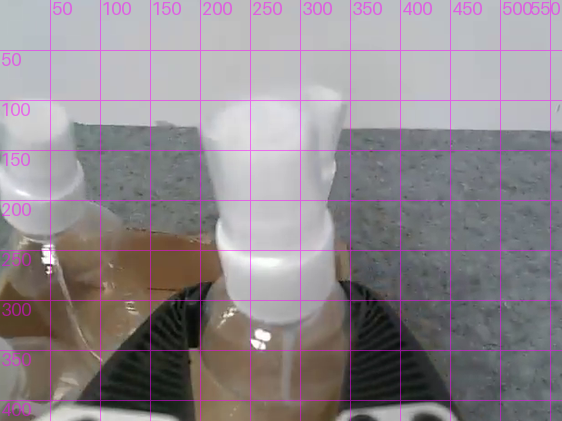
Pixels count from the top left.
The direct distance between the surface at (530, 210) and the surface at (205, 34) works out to 28.2 centimeters.
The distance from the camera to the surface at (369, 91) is 34.7 centimeters.
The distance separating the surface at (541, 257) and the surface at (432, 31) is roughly 18.4 centimeters.
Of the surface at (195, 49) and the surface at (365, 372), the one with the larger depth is the surface at (195, 49).
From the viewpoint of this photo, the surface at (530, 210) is 31.6 centimeters away.
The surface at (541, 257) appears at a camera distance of 29.0 centimeters.
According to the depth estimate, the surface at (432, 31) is 30.7 centimeters from the camera.
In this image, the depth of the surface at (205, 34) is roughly 30.2 centimeters.
